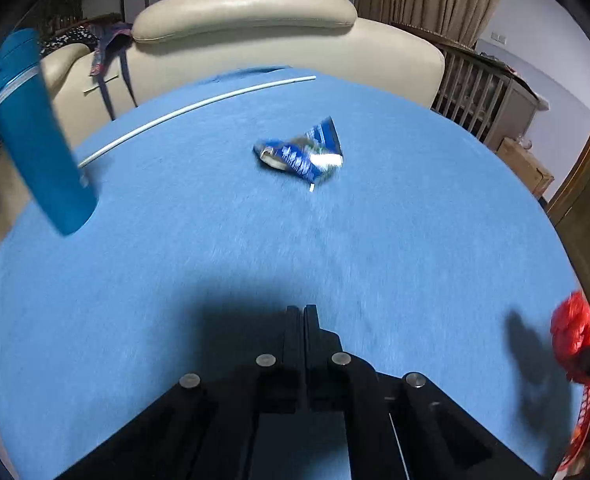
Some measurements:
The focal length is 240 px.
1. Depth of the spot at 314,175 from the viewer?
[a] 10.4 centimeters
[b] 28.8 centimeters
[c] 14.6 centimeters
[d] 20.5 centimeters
[d] 20.5 centimeters
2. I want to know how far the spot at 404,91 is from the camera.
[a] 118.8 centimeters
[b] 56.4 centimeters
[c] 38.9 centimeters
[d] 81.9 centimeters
[b] 56.4 centimeters
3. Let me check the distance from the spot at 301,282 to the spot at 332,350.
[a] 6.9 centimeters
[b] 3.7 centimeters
[a] 6.9 centimeters
